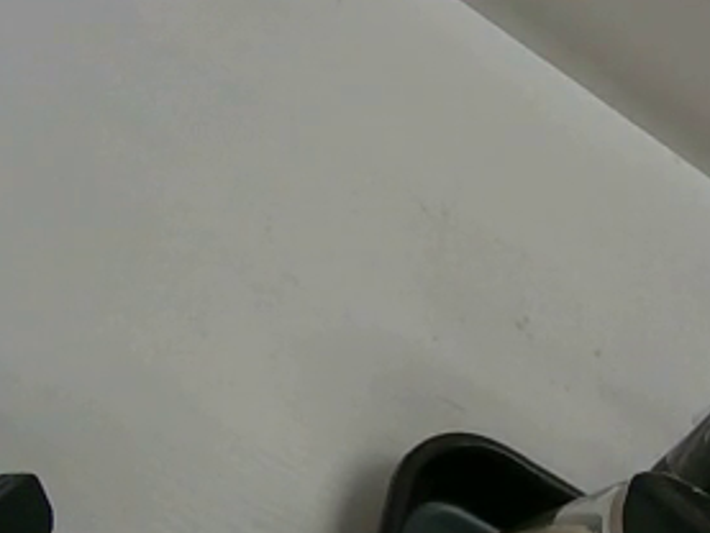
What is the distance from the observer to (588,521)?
0.28 metres

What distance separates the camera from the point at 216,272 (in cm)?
35.6

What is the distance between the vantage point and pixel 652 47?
59.5 cm

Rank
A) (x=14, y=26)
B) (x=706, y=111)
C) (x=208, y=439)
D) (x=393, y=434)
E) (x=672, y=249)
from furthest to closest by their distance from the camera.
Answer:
(x=706, y=111) → (x=672, y=249) → (x=14, y=26) → (x=393, y=434) → (x=208, y=439)

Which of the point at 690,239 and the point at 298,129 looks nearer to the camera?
the point at 298,129

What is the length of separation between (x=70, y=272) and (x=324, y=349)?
9.3 cm

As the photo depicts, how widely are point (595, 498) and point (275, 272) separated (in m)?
0.15

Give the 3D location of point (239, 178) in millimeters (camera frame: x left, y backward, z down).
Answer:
(44, -392, -33)

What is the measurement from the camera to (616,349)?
0.46m

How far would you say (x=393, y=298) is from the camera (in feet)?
1.30

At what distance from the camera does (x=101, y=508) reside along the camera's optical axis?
281 mm

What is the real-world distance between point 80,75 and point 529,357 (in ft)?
0.69

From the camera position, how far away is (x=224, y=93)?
1.367ft

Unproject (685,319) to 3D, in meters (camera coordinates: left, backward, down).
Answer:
(-0.167, -0.502, 0.027)

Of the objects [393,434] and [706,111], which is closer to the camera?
[393,434]

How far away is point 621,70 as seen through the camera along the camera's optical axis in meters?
0.60

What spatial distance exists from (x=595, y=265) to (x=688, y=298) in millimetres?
64

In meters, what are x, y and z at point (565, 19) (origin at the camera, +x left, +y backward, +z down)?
(-0.122, -0.595, -0.141)

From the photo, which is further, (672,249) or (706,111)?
(706,111)

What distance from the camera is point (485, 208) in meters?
0.47

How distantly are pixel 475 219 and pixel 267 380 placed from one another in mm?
156

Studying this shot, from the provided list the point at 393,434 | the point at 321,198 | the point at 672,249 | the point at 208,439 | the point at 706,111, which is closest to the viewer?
the point at 208,439

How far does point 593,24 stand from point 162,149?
31.6cm
